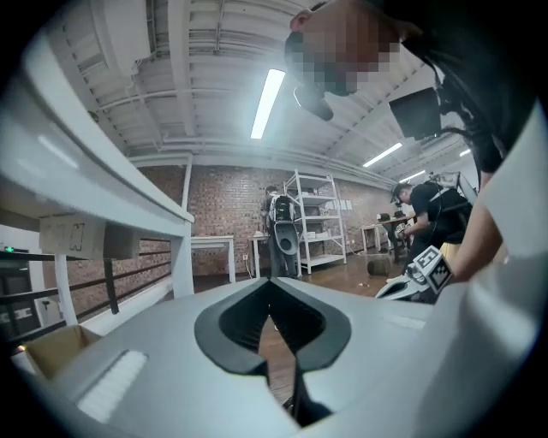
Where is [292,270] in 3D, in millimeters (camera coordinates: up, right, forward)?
(-697, 275, 1632)

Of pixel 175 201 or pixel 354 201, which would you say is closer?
pixel 175 201

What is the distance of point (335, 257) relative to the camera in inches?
93.41

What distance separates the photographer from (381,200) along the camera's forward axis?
4.224m

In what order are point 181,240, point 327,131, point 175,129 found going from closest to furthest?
point 181,240
point 175,129
point 327,131

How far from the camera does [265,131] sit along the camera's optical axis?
236.8 cm

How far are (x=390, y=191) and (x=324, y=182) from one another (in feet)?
16.346

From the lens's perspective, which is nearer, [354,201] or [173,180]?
[173,180]

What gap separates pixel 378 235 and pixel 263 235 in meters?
3.294

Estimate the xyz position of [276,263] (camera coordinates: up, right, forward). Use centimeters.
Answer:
(-61.9, 7.2, 169.0)

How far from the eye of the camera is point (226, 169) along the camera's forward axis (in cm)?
255.6

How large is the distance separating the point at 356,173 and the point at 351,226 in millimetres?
1760

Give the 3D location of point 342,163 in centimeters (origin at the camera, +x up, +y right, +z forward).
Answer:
(147.2, 191.9, 308.0)

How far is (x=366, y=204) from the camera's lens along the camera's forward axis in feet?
12.500

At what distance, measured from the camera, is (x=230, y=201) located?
8.086 ft

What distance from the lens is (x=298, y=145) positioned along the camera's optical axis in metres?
2.860

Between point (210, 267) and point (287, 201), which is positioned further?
point (210, 267)

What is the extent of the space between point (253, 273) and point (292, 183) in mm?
1956

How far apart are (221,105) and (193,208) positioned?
1895 millimetres

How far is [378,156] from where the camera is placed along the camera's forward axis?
238.6cm

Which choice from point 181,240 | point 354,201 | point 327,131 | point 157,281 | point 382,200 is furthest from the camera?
point 382,200

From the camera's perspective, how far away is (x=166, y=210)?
221 millimetres

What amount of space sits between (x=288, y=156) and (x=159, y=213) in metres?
3.027
